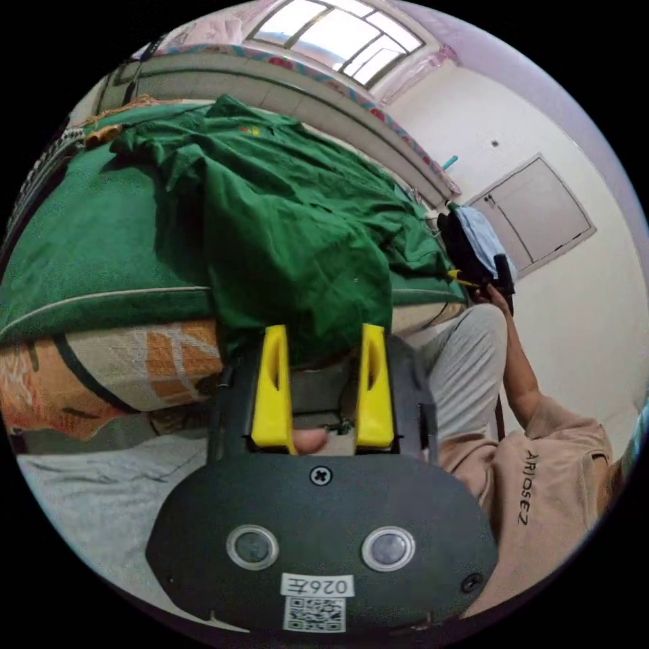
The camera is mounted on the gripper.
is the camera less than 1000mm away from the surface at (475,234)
yes
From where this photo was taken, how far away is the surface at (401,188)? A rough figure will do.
811mm
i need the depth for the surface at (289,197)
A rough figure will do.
231mm
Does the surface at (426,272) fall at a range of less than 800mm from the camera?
yes
